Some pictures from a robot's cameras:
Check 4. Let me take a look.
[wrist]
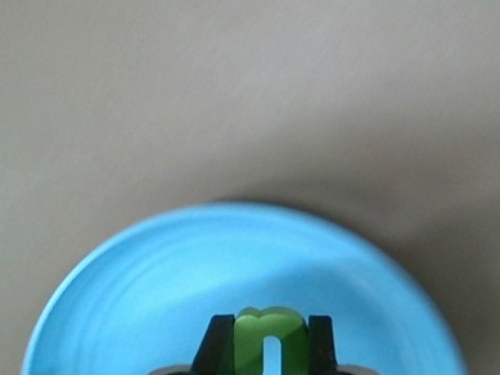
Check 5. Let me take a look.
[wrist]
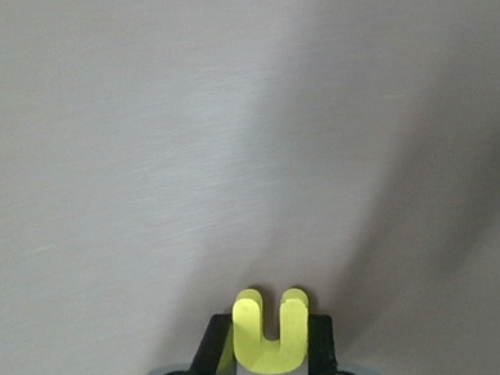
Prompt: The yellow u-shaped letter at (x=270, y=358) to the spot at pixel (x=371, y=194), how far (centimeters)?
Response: 5.9 centimeters

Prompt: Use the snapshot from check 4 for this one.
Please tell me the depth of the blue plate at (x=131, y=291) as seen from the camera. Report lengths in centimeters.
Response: 24.0 centimeters

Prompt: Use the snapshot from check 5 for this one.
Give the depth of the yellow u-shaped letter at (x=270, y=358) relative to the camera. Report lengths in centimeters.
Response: 15.4 centimeters

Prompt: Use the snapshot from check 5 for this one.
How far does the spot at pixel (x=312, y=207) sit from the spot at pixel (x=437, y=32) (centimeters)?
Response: 6.7 centimeters

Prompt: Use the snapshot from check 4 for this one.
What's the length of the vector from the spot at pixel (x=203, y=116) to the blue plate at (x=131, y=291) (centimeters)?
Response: 8.8 centimeters

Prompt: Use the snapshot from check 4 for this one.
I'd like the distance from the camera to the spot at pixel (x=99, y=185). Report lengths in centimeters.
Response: 24.3 centimeters

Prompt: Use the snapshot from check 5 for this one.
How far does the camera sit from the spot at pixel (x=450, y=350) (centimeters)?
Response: 15.8 centimeters

